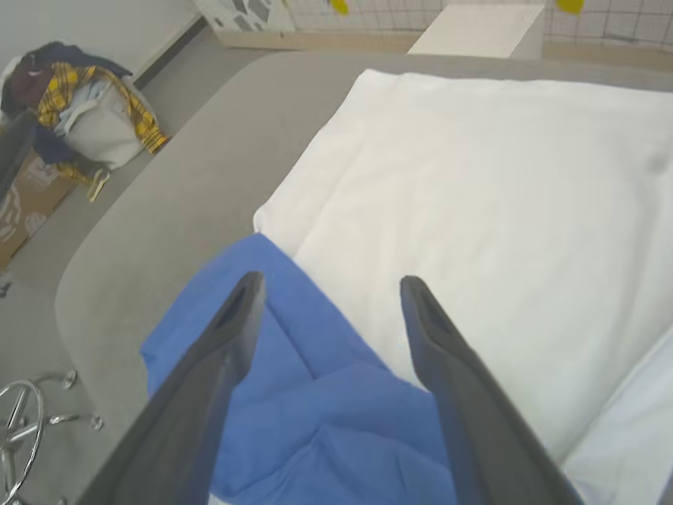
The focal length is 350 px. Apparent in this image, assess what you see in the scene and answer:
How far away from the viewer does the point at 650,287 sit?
18.6 cm

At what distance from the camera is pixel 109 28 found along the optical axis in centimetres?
151.3

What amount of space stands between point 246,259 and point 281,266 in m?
0.034

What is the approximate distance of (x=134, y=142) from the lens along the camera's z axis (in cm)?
131.5

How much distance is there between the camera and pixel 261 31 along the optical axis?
4.072ft

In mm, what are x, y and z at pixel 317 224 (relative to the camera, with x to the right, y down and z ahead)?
(-16, -23, 293)

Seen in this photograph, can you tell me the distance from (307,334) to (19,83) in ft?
4.844

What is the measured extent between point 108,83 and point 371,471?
1493mm

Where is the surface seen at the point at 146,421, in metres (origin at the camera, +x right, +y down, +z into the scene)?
(-0.034, 0.030, 0.059)

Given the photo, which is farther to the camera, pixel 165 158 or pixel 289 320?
pixel 165 158

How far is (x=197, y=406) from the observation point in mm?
64

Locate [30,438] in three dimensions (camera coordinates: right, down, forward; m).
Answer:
(-0.743, 0.454, 0.775)

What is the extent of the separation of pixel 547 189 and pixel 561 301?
0.080 meters

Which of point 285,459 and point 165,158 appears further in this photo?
point 165,158

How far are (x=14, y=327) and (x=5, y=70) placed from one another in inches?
36.07

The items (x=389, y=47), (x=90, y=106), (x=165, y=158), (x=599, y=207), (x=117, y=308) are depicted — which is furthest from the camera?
(x=90, y=106)

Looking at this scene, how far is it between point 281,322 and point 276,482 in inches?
3.82

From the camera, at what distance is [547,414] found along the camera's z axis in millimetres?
174

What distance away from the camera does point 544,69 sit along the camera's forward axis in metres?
0.306

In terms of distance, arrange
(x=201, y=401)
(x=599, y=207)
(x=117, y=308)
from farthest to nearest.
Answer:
1. (x=117, y=308)
2. (x=599, y=207)
3. (x=201, y=401)

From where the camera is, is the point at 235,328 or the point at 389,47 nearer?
the point at 235,328

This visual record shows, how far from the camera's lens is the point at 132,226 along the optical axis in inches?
16.24

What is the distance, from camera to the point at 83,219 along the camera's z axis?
133.3 cm
